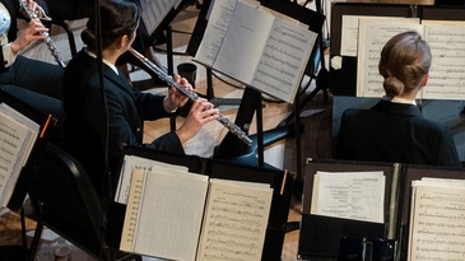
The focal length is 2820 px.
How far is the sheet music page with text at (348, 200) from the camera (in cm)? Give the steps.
Opposite edges: (312, 197), (384, 197)
Real size ≈ 20.9 cm
Size in pixels = 384 − 312 = 72 px
Depth = focal length × real size ÷ size in pixels = 2820 × 20.9 ÷ 72 = 818.6 cm
